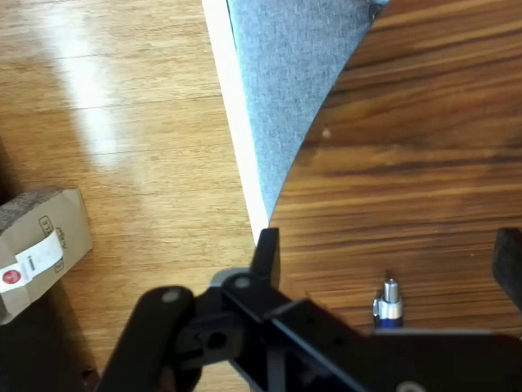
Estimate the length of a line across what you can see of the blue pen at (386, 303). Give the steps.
True span ≈ 1.6 cm
Edges: (373, 303), (402, 303)
Span in pixels = 402 - 373 = 29 px
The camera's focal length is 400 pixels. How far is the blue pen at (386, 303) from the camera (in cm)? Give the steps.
Depth = focal length × true span / span in pixels = 400 × 1.6 / 29 = 22.1 cm
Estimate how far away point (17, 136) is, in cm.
114.5
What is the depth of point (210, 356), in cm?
11.4
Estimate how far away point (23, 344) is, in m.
1.172
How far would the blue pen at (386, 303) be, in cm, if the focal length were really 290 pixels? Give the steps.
Depth = focal length × true span / span in pixels = 290 × 1.6 / 29 = 16.0 cm
